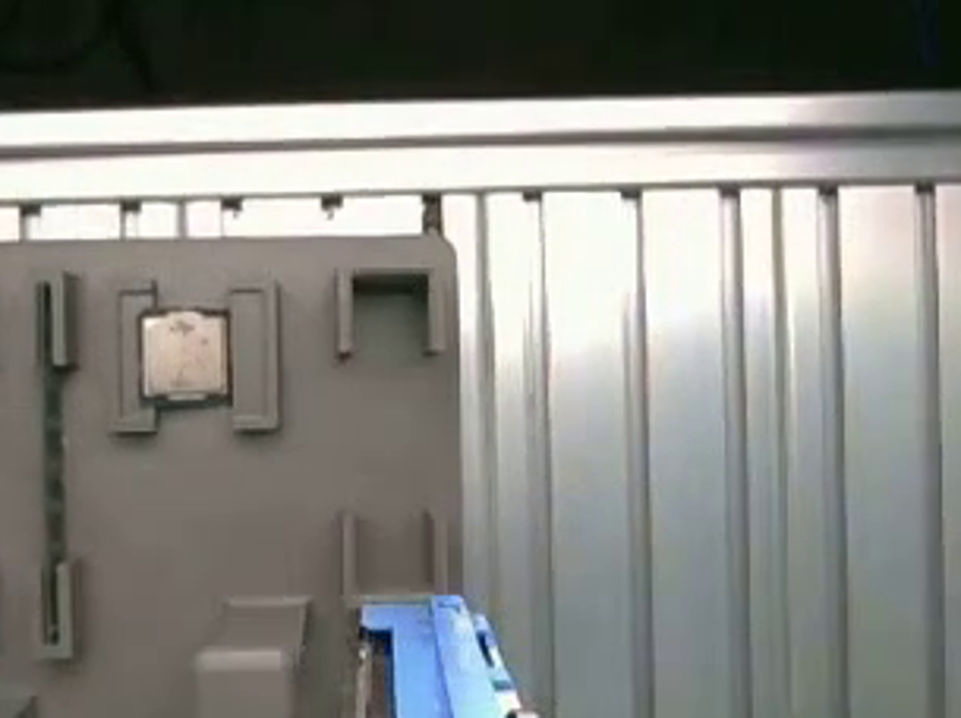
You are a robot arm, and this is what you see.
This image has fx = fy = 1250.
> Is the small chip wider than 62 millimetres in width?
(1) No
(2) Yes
1
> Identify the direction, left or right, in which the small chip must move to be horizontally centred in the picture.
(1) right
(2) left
1
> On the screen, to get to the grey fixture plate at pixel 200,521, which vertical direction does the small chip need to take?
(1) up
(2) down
2
